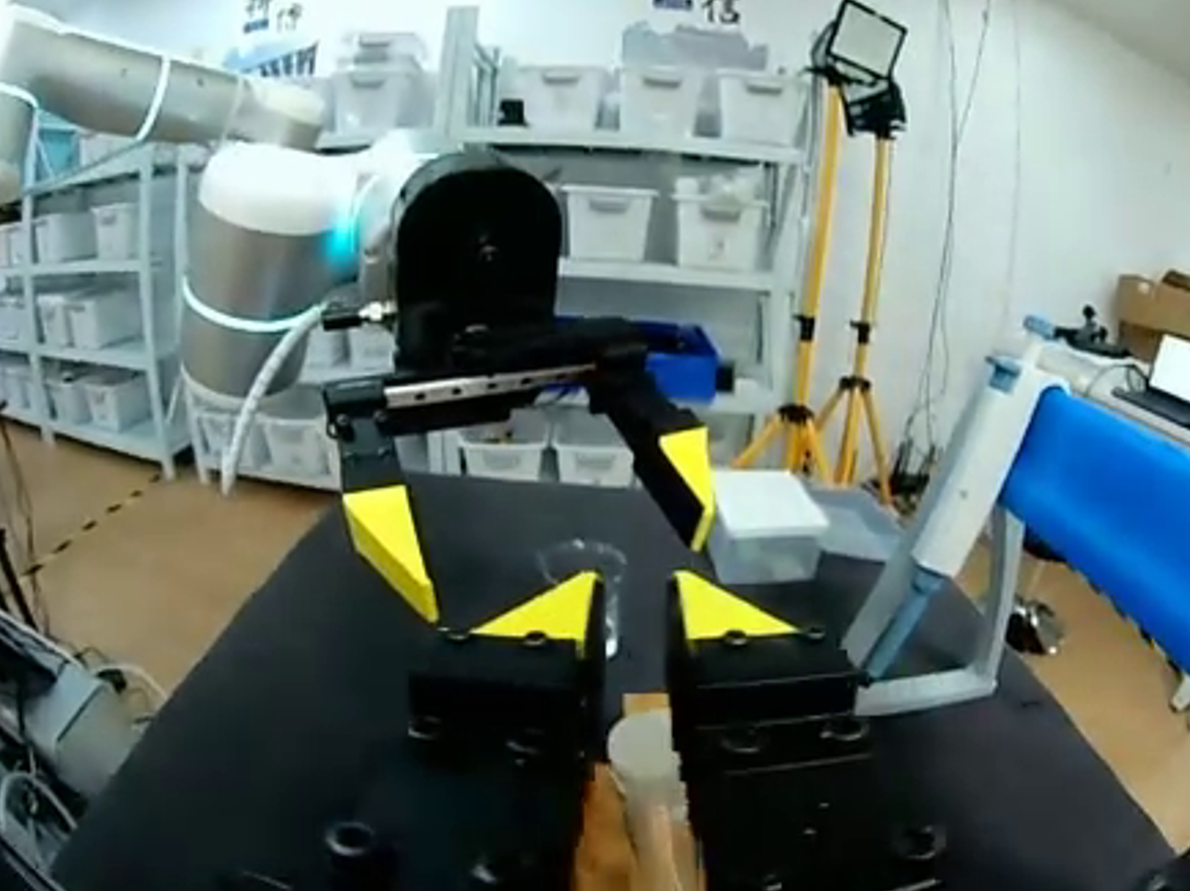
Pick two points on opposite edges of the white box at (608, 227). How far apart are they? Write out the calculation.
Actual span ≈ 22.8 cm
Edge pixels: (607, 259), (610, 188)
Apparent span = √((610 - 607)² + (259 - 188)²) = 71 px
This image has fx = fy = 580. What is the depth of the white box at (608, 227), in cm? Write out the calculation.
Distance from the camera = focal length × actual span / apparent span = 580 × 22.8 / 71 = 186.3 cm
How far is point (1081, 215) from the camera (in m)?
2.299
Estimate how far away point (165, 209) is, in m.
1.852
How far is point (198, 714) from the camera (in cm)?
26.7
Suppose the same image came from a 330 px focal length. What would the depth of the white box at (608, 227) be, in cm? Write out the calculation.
Distance from the camera = focal length × actual span / apparent span = 330 × 22.8 / 71 = 106.0 cm
